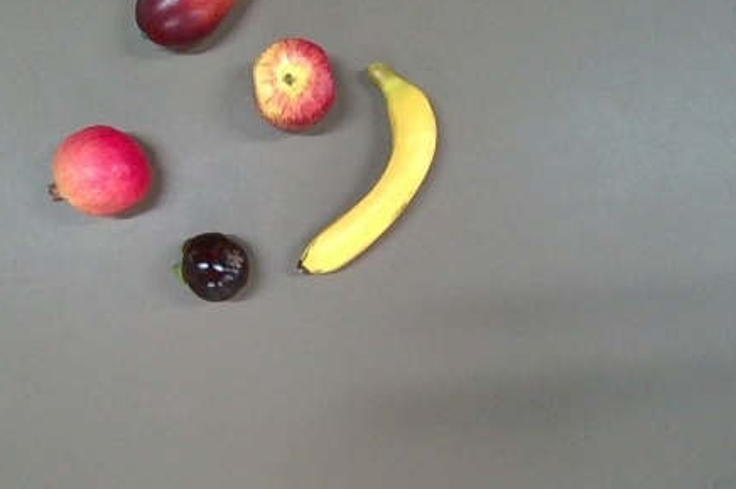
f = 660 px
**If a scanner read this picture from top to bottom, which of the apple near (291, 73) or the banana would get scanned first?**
the apple

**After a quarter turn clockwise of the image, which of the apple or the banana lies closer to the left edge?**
the banana

